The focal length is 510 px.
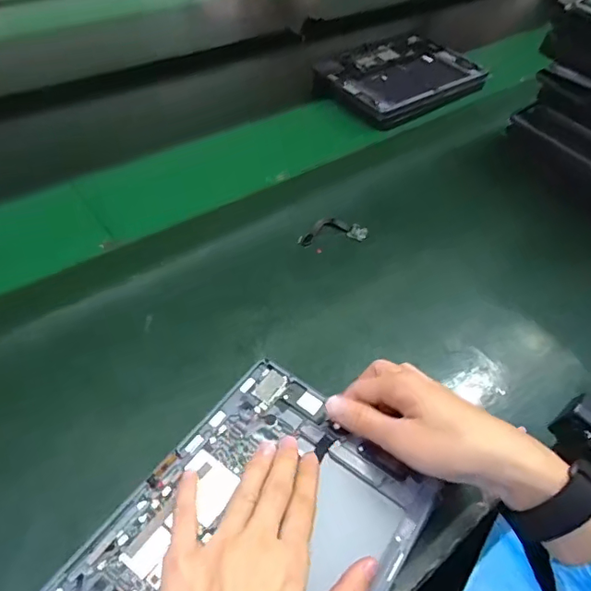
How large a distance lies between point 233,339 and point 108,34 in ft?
3.92

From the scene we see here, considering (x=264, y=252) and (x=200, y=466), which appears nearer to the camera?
(x=200, y=466)

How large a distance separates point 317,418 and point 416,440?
81 millimetres

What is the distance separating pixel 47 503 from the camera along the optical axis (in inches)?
14.79

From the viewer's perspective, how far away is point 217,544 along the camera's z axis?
297 mm

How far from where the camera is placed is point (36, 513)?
0.37 meters

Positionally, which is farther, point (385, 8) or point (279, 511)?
point (385, 8)

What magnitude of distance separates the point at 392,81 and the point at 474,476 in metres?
0.62

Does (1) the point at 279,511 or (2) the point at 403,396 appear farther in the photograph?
(2) the point at 403,396

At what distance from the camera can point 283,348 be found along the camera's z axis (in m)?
0.47

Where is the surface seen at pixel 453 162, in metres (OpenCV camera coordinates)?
(0.209, -0.176, 0.680)

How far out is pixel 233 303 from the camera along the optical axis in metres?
0.49

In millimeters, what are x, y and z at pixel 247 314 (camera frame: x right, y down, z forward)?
(-45, 18, 487)

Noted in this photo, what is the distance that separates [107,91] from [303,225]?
0.44 metres

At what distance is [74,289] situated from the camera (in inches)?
18.73

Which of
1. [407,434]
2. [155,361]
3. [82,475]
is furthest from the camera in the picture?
[155,361]

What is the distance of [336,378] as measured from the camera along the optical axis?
1.507ft

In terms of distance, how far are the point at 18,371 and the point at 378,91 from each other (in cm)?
59.3

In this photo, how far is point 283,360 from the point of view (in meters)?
0.46

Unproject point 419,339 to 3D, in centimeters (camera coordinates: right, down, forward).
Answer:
(12.0, 4.2, 49.6)

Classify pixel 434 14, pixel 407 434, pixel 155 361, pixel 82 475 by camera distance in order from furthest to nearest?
pixel 434 14 > pixel 155 361 > pixel 82 475 > pixel 407 434

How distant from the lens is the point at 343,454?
387mm

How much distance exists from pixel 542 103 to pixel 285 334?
0.46 meters
